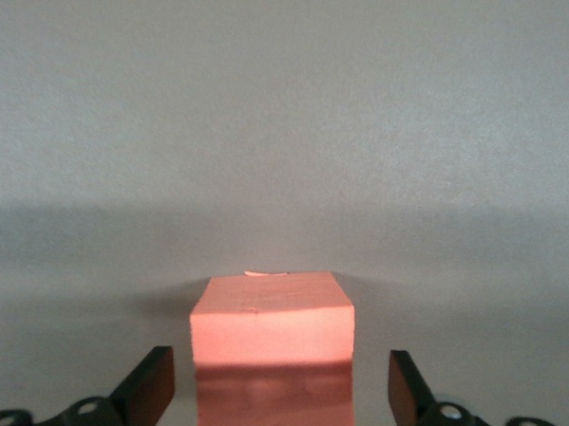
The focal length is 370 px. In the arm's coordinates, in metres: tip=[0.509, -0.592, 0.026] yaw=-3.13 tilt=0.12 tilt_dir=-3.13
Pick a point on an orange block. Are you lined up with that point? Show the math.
Orange block: pixel (272, 327)
Going straight down, the gripper lands at: (281, 370)
Offset right in the image ≈ -0.005 m
Offset up in the image ≈ 0.030 m
Image right, in the arm's axes = (cos(yaw), sin(yaw)) = (cos(-3.13), sin(-3.13)) = (-1.000, -0.012)
Image up, in the arm's axes = (-sin(yaw), cos(yaw)) = (0.012, -1.000)
Move = offset right × image right + offset up × image up = -0.005 × (-1.000, -0.012) + 0.030 × (0.012, -1.000) = (0.005, -0.030) m
Target = tip + move = (0.509, -0.592) + (0.005, -0.030) = (0.514, -0.622) m
Length of the move = √(0.005² + (-0.030)²) = 0.030 m
Lined up (within 0.02 m)? 0.030 ≥ 0.02, so no
